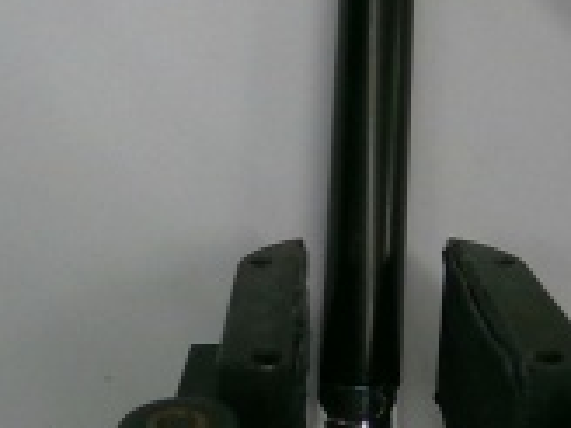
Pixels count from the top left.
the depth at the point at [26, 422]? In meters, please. 0.108 m.
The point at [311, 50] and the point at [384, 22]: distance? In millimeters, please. 29 mm.
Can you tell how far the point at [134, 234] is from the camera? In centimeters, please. 11.4 cm.
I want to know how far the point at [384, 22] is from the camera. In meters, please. 0.094 m.
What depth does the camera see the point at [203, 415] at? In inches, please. 2.7 in.
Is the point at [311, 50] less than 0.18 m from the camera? Yes.
